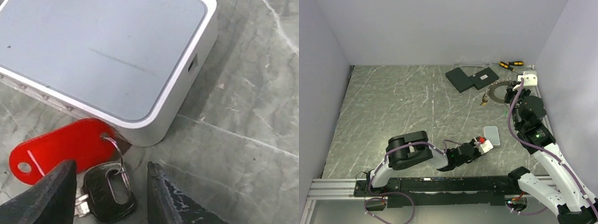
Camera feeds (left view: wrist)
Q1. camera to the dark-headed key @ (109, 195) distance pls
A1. 15.1 cm

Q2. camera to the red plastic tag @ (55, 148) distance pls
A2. 15.1 cm

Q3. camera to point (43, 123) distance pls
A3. 17.5 cm

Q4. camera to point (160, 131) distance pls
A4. 15.5 cm

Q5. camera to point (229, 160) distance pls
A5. 15.2 cm

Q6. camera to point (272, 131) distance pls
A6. 15.4 cm

